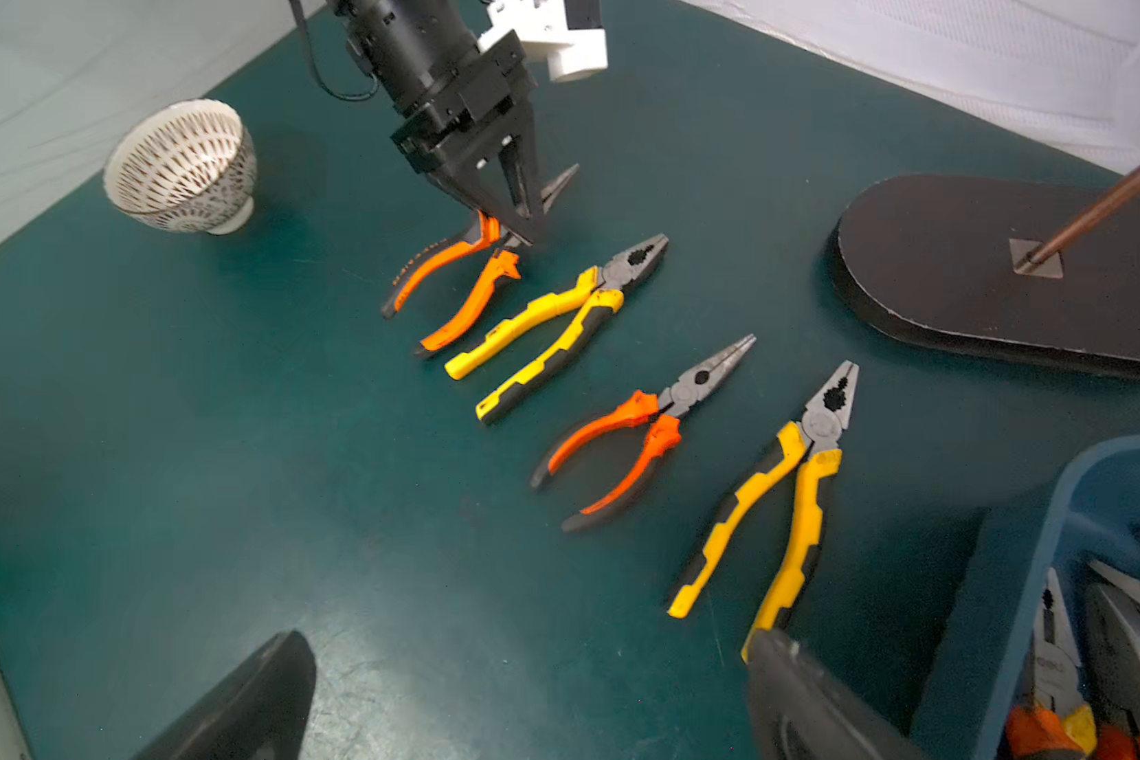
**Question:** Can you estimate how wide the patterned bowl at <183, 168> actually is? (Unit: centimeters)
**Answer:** Approx. 12 cm.

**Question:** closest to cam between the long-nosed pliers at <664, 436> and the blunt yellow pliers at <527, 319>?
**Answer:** The long-nosed pliers.

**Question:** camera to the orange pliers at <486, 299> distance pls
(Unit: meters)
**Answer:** Approx. 0.34 m.

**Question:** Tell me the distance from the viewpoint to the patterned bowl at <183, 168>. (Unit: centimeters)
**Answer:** Approx. 42 cm.

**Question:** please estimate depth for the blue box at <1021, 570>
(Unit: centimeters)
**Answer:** Approx. 20 cm.

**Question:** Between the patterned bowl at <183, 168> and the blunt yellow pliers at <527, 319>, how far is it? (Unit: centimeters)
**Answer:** Approx. 35 cm.

